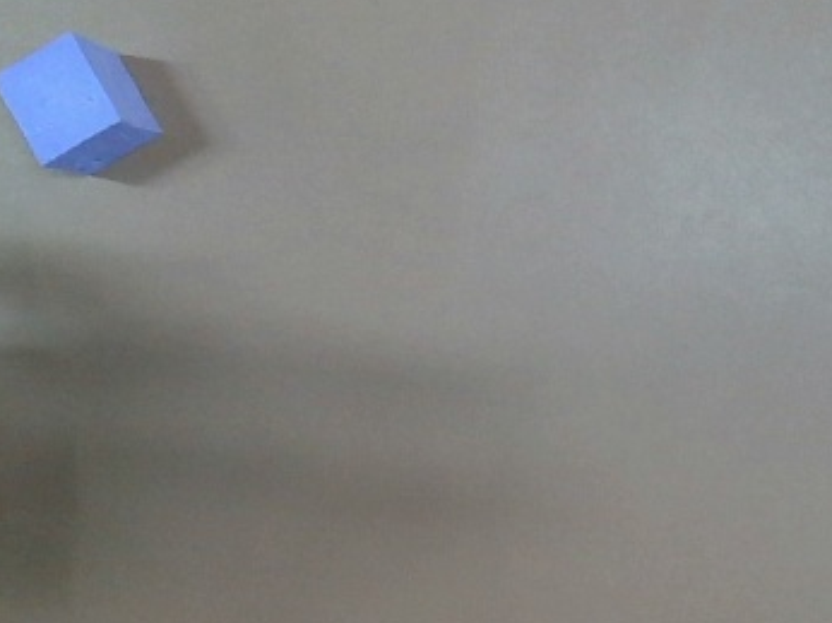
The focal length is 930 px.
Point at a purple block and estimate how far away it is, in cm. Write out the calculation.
Location: (82, 114)
Edge pixels: (44, 46), (110, 163)
Apparent size = √((110 - 44)² + (163 - 46)²) = 134 px
Actual size ≈ 8.0 cm
Distance = focal length · actual size / apparent size = 930 · 8.0 / 134 = 55.5 cm
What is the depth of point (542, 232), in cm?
62.7
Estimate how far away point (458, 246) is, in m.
0.631
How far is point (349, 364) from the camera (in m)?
0.646
